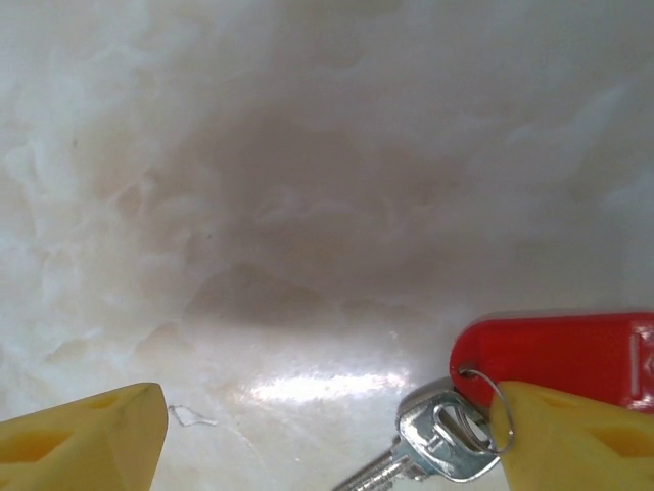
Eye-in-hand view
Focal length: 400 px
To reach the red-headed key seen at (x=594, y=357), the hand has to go right.
